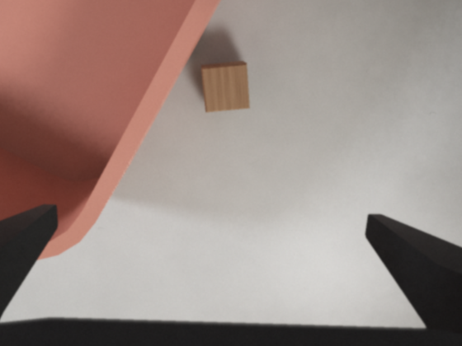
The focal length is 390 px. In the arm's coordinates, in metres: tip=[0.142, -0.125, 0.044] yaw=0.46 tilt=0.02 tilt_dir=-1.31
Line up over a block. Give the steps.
Block: at (225, 86)
Spot straight below the gripper: (208, 133)
Error right in the image: about 0.007 m
Error up in the image: about 0.031 m
Image right, in the arm's axes = (cos(yaw), sin(yaw)) = (cos(0.46), sin(0.46)) = (0.896, 0.444)
Image up, in the arm's axes = (-sin(yaw), cos(yaw)) = (-0.444, 0.896)
Move = error right * image right + error up * image up = 0.007 * (0.896, 0.444) + 0.031 * (-0.444, 0.896) = (-0.007, 0.031) m
Goal = tip + move = (0.142, -0.125) + (-0.007, 0.031) = (0.135, -0.094) m
Length of the move = sqrt((-0.007)^2 + 0.031^2) = 0.032 m
Lined up before moving (within 0.02 m)? 0.032 >= 0.02, so no
